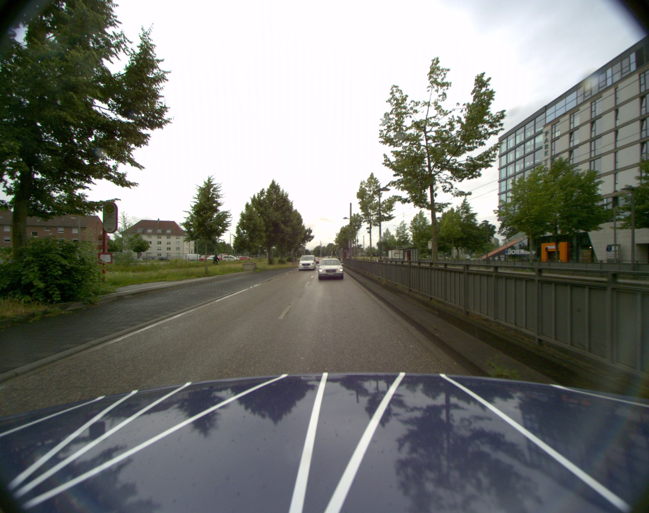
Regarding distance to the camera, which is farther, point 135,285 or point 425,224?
point 425,224

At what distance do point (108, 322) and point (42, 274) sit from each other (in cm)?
267

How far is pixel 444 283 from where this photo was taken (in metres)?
4.78

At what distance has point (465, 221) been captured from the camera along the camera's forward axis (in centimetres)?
4196

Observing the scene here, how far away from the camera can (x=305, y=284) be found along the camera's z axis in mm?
13888

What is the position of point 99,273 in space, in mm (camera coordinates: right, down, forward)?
(-8464, 526, 8538)

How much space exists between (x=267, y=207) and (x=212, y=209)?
17.1m

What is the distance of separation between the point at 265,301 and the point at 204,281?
706 cm

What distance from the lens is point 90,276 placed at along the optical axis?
23.0 feet

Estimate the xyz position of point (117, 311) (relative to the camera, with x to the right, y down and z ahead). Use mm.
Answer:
(-6366, 1598, 6969)

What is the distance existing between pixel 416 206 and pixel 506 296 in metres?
4.81

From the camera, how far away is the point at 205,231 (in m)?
16.5

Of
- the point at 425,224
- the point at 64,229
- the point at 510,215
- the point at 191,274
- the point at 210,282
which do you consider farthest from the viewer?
the point at 64,229

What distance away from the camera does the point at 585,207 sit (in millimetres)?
23841

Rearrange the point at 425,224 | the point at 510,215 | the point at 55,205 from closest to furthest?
the point at 55,205 → the point at 510,215 → the point at 425,224

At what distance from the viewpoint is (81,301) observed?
6618 millimetres

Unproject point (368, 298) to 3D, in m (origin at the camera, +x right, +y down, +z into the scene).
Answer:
(1.67, 1.53, 8.83)

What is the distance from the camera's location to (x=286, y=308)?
24.9ft

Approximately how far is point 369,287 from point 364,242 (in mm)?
70300

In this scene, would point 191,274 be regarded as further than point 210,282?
Yes

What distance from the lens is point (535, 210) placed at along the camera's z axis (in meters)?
14.9

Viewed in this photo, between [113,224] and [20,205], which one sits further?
[113,224]

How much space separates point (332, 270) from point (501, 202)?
47.1 feet
